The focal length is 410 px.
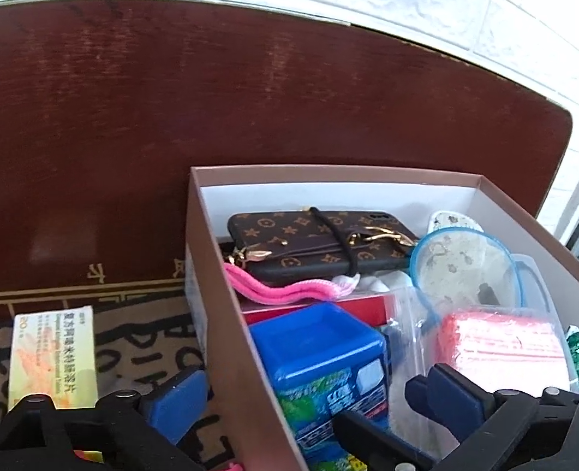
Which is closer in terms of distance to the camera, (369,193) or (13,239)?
(13,239)

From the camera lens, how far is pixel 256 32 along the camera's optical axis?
25.9 cm

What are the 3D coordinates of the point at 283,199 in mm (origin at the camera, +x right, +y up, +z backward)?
(-5, 29, -321)

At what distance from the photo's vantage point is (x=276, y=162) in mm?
320

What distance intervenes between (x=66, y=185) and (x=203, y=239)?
119 millimetres

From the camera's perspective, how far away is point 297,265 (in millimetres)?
242

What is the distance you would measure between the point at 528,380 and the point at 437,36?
1.038ft

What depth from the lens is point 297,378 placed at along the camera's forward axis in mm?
154

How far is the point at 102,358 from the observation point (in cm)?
27.0

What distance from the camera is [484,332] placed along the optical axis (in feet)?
0.673

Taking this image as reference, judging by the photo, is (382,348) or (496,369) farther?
(496,369)

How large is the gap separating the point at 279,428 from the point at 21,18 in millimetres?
277

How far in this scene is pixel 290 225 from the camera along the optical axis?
288mm

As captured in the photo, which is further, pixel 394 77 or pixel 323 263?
pixel 394 77

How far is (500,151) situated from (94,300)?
437 millimetres

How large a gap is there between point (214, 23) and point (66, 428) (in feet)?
0.821

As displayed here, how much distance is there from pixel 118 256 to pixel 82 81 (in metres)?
0.143

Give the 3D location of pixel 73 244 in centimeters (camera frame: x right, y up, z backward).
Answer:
(-17.1, -0.4, -29.0)

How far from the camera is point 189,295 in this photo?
0.318m

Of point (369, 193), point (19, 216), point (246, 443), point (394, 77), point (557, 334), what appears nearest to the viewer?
point (246, 443)

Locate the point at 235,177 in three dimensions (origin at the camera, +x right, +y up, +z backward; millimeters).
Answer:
(-40, 43, -299)

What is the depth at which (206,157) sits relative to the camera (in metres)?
0.297

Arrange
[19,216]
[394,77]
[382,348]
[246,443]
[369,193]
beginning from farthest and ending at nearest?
[369,193] → [394,77] → [19,216] → [246,443] → [382,348]
